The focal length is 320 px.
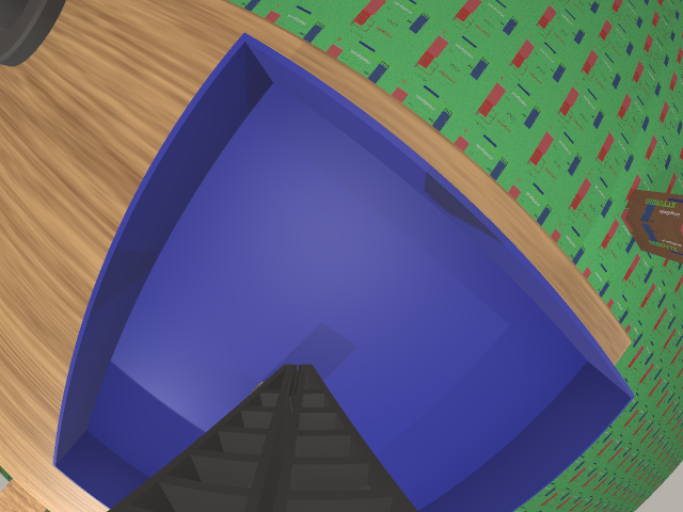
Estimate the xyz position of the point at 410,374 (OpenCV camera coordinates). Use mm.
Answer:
(38, 66, 168)

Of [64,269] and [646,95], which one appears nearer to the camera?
[64,269]

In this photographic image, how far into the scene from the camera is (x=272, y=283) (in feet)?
0.51

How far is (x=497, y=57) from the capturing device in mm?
880

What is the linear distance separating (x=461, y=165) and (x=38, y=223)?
0.26 metres

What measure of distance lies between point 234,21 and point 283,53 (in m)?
0.04

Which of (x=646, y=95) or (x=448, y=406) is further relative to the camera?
(x=646, y=95)

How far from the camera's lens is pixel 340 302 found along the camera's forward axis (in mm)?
158

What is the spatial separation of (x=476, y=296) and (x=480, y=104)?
1.00m

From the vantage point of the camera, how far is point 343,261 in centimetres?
15.4

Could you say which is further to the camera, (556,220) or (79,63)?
(556,220)

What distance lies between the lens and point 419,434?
0.588 feet

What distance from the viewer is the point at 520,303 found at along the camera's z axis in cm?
16.0

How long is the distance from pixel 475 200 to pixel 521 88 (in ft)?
3.58

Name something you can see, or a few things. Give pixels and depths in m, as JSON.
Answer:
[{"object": "bin", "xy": [332, 290], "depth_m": 0.157}]

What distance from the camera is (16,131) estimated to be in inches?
5.28

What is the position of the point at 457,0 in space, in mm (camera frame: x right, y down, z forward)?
(409, -889, 832)

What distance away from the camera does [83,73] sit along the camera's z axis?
0.13 metres
